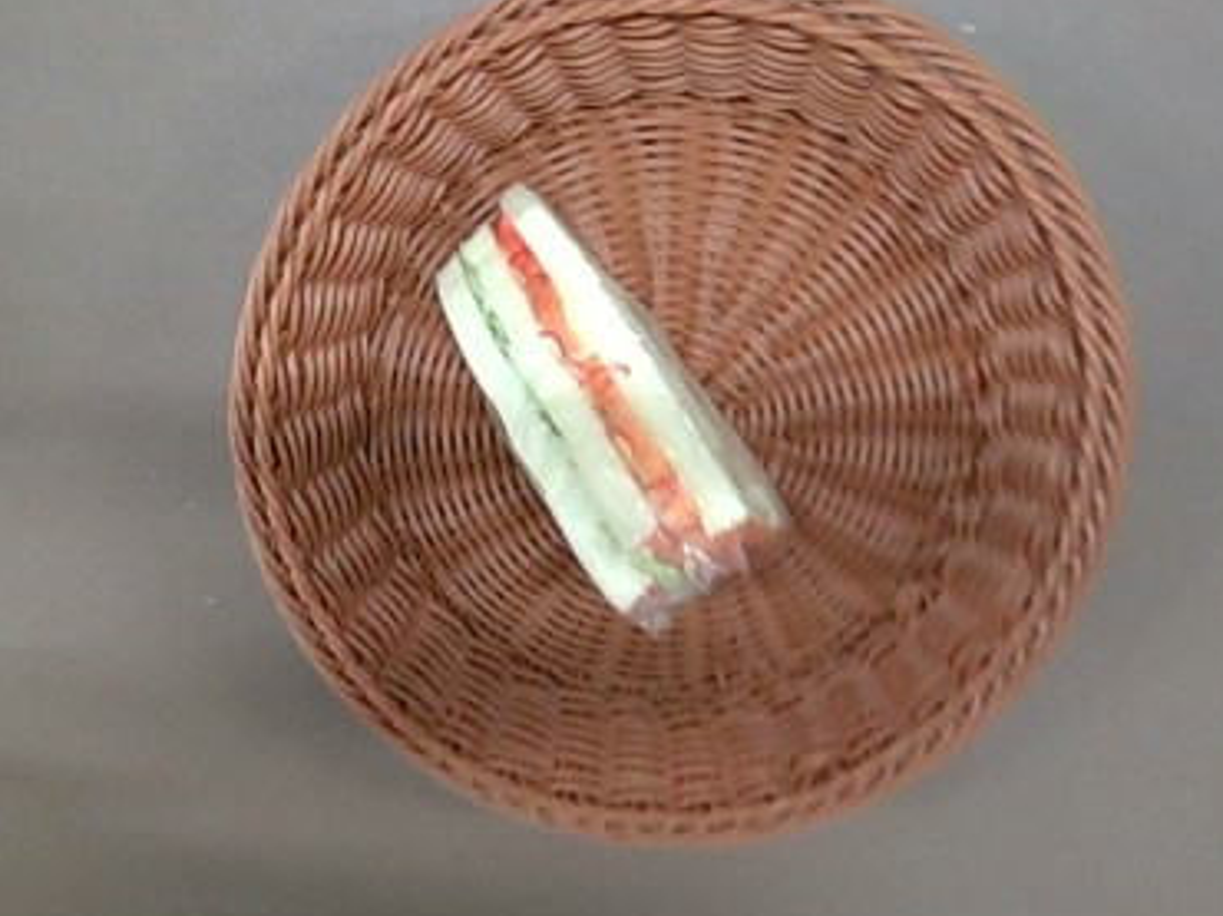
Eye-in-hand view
The physical width of the basket comes out to 11.4 inches.
Measured in 3D, the distance from the basket at (943, 246) to the sandwich at (603, 411) is 5.9 inches.
Of the sandwich and the basket, the shallower in depth is the sandwich.
